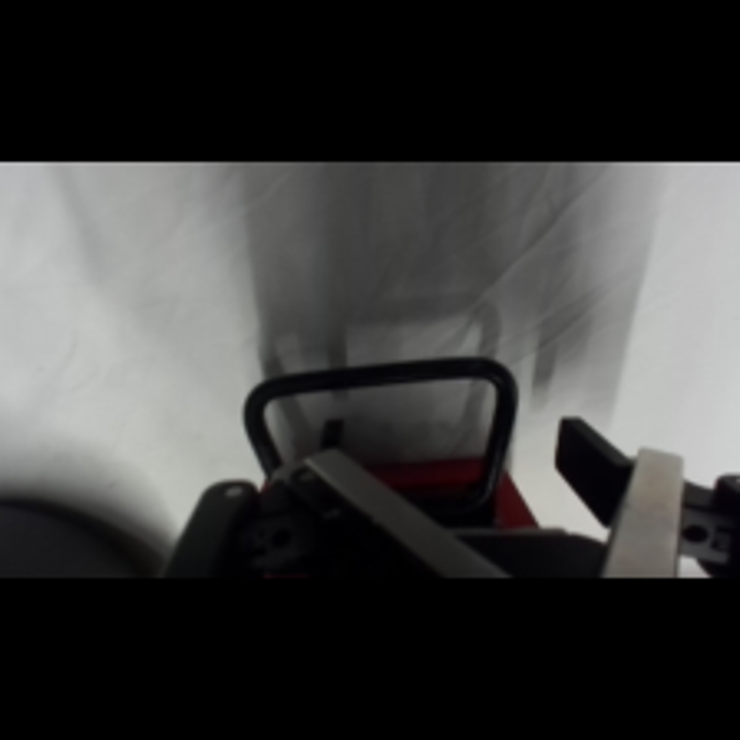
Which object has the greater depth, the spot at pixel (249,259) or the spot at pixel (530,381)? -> The spot at pixel (530,381).
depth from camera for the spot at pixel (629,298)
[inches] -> 6.5 inches, roughly.
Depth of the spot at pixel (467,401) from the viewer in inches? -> That's 7.2 inches.
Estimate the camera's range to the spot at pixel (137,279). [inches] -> Estimated at 6.1 inches.
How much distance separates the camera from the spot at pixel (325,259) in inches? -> Depth: 6.1 inches.
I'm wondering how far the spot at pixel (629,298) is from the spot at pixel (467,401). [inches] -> I get 3.1 inches.
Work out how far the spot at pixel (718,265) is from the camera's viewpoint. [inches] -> The camera is 6.3 inches from the spot at pixel (718,265).
